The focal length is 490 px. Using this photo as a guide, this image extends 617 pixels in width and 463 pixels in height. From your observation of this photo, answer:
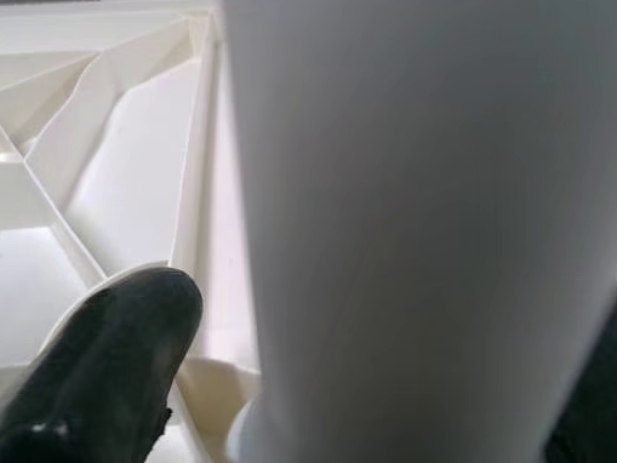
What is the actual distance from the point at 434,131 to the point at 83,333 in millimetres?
50

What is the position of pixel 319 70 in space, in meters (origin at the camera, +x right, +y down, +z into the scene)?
(0.002, -0.025, 0.078)

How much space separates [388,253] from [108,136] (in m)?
0.279

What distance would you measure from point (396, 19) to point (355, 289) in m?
0.031

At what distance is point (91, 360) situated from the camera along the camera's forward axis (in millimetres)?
61

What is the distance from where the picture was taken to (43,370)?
6.3cm

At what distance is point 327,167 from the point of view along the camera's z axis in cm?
6.3

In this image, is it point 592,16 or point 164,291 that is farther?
point 164,291

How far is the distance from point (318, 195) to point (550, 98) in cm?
2.8

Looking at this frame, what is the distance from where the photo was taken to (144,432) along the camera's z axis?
0.197 feet

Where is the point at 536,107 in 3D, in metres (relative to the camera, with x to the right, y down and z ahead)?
(0.024, -0.013, 0.053)

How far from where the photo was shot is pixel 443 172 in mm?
49

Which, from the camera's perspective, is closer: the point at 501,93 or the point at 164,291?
the point at 501,93

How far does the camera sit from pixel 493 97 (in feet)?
0.164

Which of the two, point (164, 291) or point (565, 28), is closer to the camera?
point (565, 28)

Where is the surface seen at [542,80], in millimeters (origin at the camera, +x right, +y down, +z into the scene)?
(25, -16, 53)

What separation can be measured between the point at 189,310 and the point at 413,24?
57 millimetres

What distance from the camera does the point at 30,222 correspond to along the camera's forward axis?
213 mm

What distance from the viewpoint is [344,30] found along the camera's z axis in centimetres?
6.7

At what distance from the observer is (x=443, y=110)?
51mm
